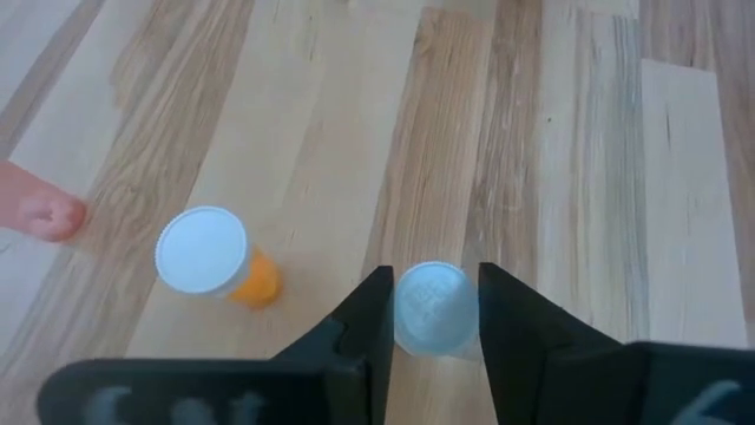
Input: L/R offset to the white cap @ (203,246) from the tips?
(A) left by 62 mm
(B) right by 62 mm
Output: (A)
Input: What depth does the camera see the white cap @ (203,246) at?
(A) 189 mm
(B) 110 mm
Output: (B)
